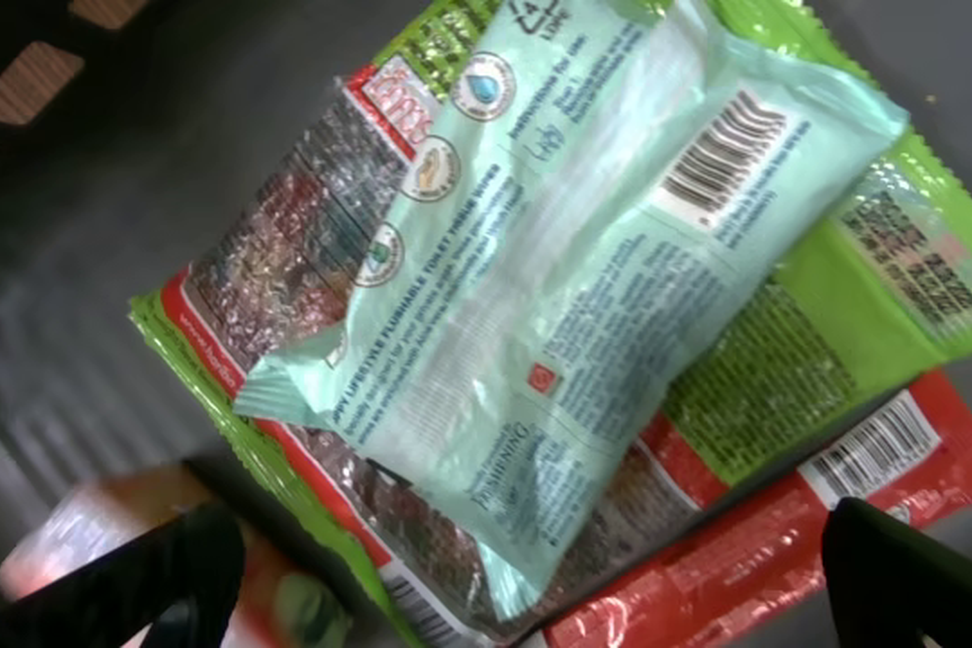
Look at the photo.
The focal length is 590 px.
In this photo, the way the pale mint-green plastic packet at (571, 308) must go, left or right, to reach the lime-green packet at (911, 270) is right.
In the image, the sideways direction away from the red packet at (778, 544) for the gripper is left.
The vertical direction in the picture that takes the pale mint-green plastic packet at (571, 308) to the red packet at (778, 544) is down.
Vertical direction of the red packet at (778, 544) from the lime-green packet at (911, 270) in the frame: down
